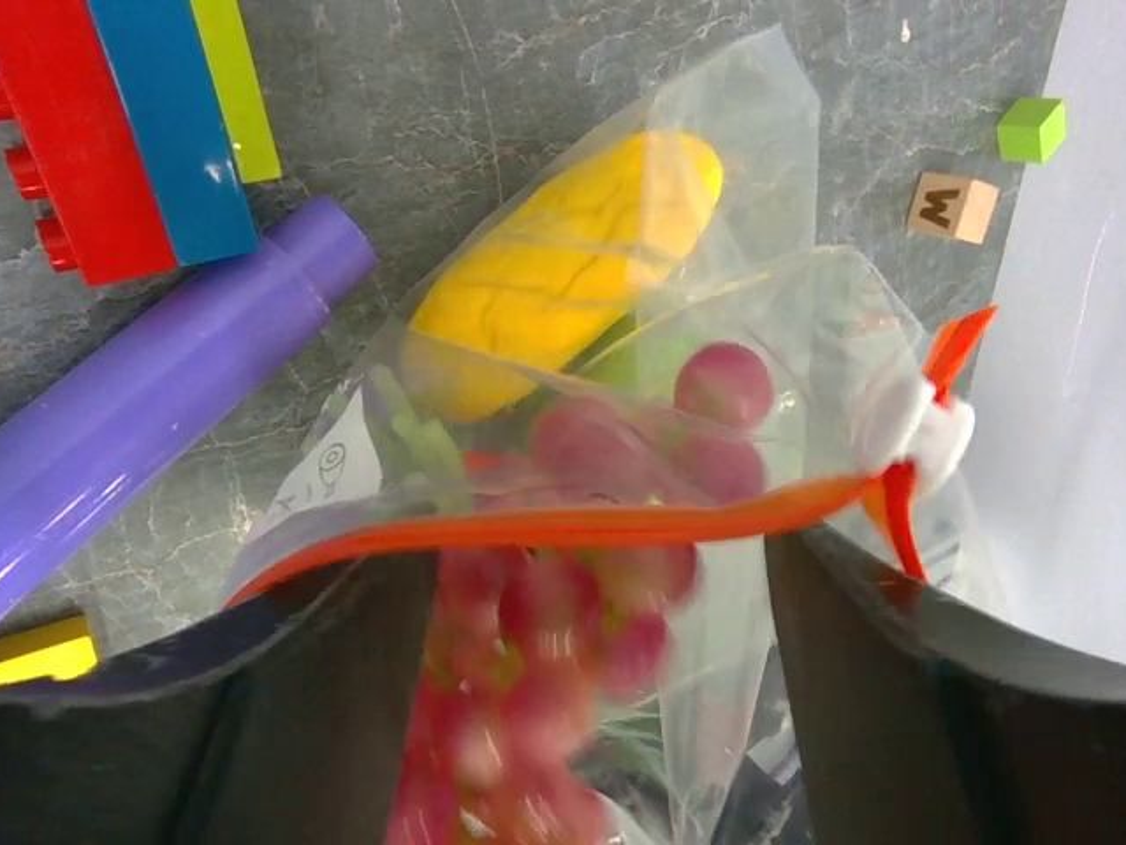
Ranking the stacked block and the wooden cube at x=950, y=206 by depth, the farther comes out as the wooden cube.
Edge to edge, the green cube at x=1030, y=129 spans 3.8 cm.
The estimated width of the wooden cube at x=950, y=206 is 4.0 cm.
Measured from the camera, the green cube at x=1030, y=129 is 41.0 cm away.
